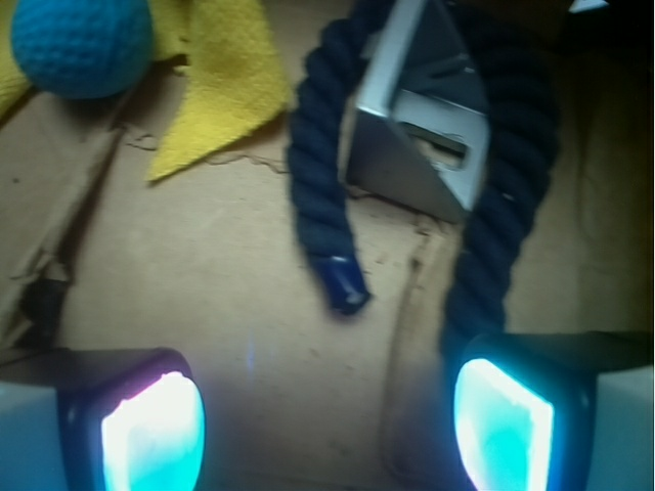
Query: Estimate how far from the lens pixel (51, 283) is.
Result: About 0.095 m.
Query: What's the range from the camera to pixel (160, 154)?
Result: About 0.107 m.
Query: Give the pixel coordinates of the ball.
Result: (82, 43)
